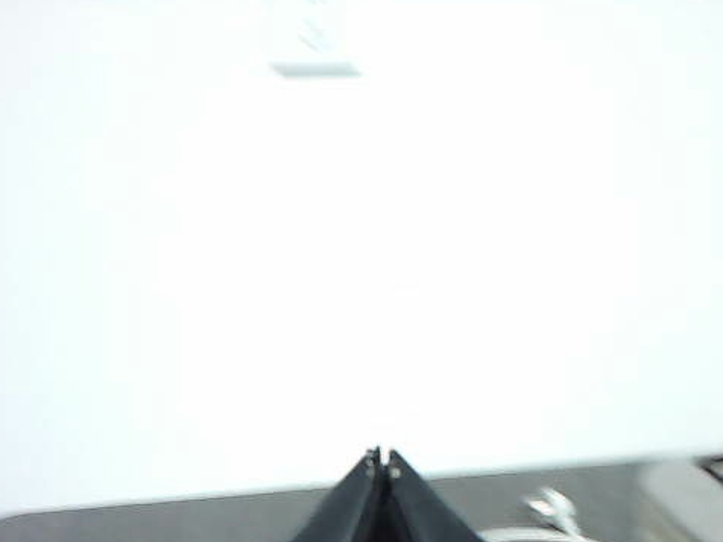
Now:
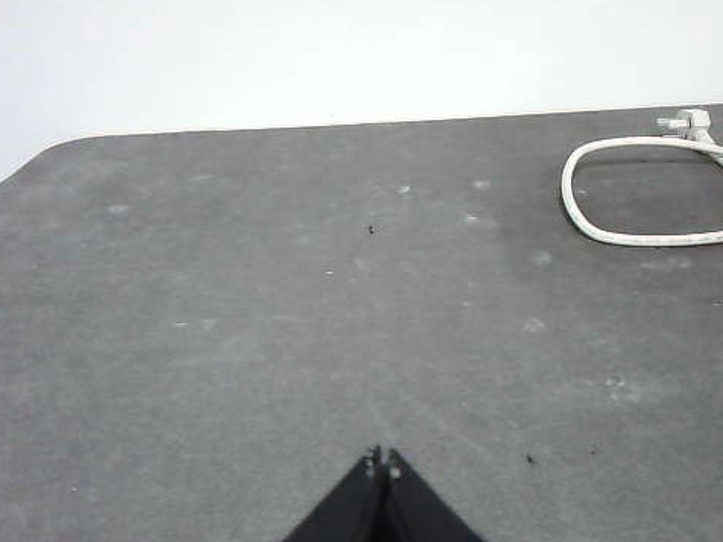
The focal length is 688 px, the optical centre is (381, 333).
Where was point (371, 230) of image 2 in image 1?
out of view
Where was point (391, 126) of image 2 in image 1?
[298, 497]
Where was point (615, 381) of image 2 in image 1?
out of view
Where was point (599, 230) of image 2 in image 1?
out of view
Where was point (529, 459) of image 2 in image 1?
out of view
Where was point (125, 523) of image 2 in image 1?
out of view
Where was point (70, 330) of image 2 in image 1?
out of view
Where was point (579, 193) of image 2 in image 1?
out of view
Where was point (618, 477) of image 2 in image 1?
out of view
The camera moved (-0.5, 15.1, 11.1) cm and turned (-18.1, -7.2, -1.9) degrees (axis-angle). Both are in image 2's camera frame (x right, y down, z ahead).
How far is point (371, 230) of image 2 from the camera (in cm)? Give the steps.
Match in image 1: out of view, so can't triangulate
Estimated depth ≈ 52.3 cm
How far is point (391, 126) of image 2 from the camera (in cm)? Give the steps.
Match in image 1: (298, 497)
Lens distortion: small
Without the rotation = (298, 497) rotated by (18.1, 7.2, 1.9) degrees = (385, 275)
Disparity in y = 275 - 126 = 149 px
Pixels from centre = 275 - 333 = -58 px
Depth = (focal length · move down - pixels from centre · move ahead) / disparity = (688 · 15.1 - (-58) · 11.1) / 149 = (10388.8 - (-643.8)) / 149 = 11032.6 / 149 = 74.0 cm
